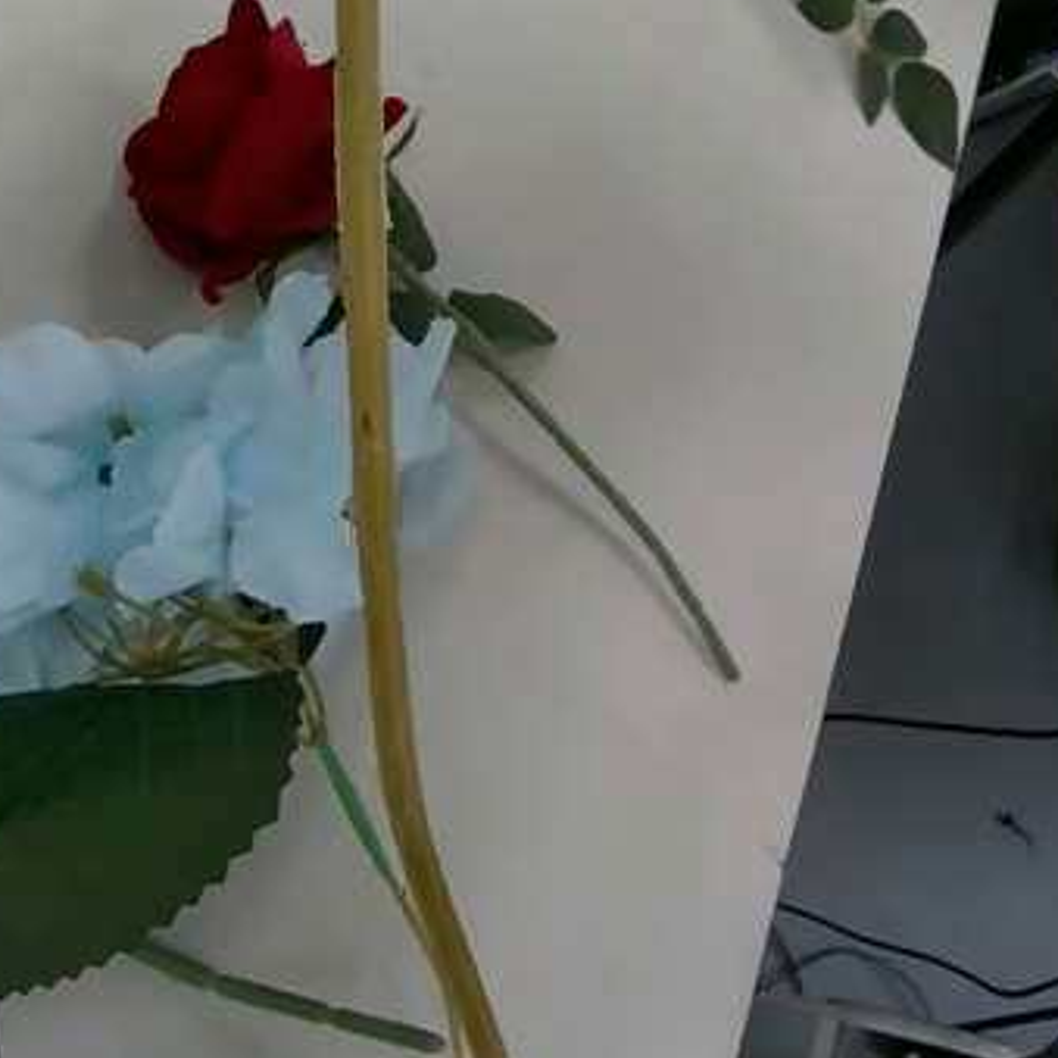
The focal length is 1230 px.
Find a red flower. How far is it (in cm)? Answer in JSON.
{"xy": [241, 151], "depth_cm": 34.6}
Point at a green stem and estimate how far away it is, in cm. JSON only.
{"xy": [663, 560], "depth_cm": 48.5}
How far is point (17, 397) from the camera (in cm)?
26.3
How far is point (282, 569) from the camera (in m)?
0.252
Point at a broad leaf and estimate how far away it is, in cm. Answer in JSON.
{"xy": [20, 844], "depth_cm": 23.3}
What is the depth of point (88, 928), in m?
0.229
